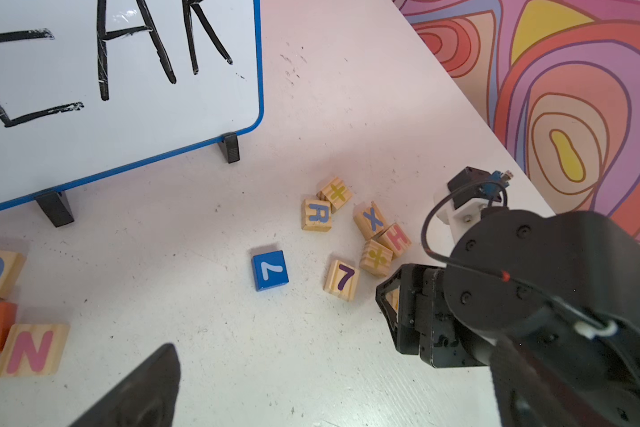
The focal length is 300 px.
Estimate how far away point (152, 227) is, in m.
0.275
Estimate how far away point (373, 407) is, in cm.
28.4
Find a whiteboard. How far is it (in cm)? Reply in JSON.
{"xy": [52, 85], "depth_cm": 20.6}
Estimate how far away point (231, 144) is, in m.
0.310
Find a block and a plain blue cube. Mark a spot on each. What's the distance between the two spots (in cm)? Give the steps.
Block: at (35, 345), depth ≈ 20.5 cm
Plain blue cube: at (270, 265), depth ≈ 28.6 cm
Gap in the image plane ≈ 15.0 cm
Depth gap = 28.6 - 20.5 = 8.1 cm
Total distance = sqrt(gap in the image plane^2 + depth gap^2) = sqrt(15.0^2 + 8.1^2) = 17.0 cm
